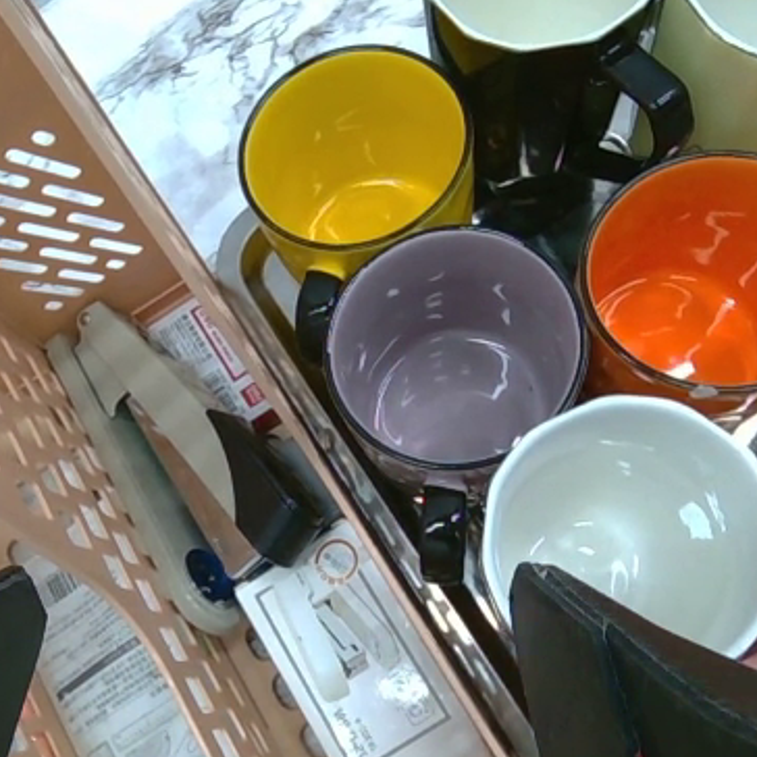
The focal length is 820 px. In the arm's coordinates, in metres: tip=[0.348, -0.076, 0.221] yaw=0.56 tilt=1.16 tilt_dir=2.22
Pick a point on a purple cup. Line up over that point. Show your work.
Purple cup: pixel (456, 348)
Where the gripper would land: (377, 651)
Offset right in the picture ≈ 0.035 m
Offset up in the picture ≈ 0.129 m
Picture right, in the arm's axes = (cos(yaw), sin(yaw)) = (cos(0.56), sin(0.56)) = (0.847, 0.531)
Picture up, in the arm's axes = (-sin(yaw), cos(yaw)) = (-0.531, 0.847)
Move = offset right × picture right + offset up × picture up = 0.035 × (0.847, 0.531) + 0.129 × (-0.531, 0.847) = (-0.039, 0.128) m
Target = tip + move = (0.348, -0.076) + (-0.039, 0.128) = (0.309, 0.052) m
Distance to move = √((-0.039)² + 0.128²) = 0.134 m
Already lined up (within 0.02 m)? 0.134 ≥ 0.02, so no
